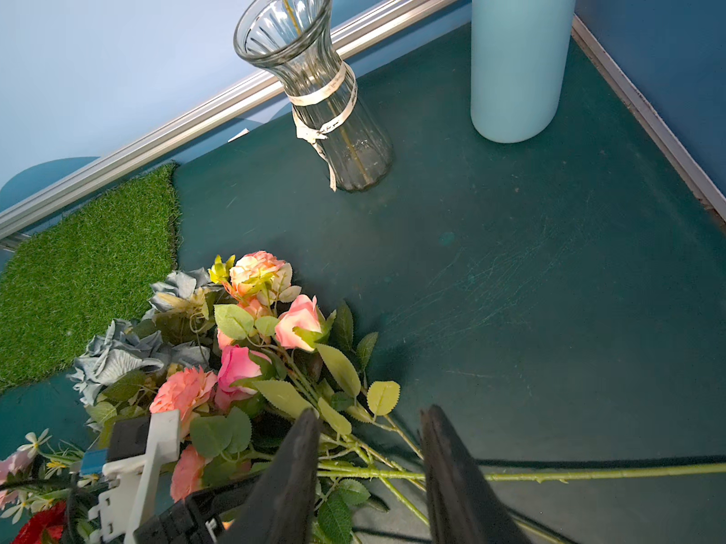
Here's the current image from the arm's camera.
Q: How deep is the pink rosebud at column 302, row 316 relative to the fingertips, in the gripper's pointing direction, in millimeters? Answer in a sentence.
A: Looking down the gripper's axis, the fingertips are behind the pink rosebud at column 302, row 316 by 227 mm.
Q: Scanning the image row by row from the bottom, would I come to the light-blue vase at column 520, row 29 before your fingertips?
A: No.
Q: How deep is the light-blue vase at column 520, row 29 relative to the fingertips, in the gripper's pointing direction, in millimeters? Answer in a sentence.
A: Looking down the gripper's axis, the fingertips are behind the light-blue vase at column 520, row 29 by 259 mm.
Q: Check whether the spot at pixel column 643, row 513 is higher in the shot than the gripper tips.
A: No.
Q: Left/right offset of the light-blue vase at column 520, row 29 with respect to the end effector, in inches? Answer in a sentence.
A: Laterally, the light-blue vase at column 520, row 29 lies away from the gripper tips by 5.1 in right.
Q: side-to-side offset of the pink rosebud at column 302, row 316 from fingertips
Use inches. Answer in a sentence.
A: For the fingers to line up with the pink rosebud at column 302, row 316, the hand should shift 3.1 in left.
